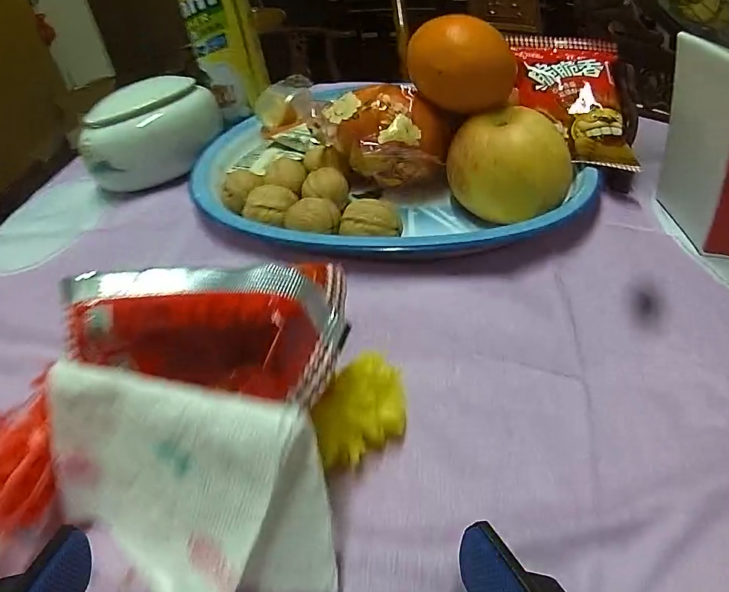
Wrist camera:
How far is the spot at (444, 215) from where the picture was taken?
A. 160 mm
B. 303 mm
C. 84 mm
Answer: B.
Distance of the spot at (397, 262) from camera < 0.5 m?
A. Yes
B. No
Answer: A.
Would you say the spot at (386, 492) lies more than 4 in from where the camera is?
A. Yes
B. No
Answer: A.
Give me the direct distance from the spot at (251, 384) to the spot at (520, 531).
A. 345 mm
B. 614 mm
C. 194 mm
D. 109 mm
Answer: D.
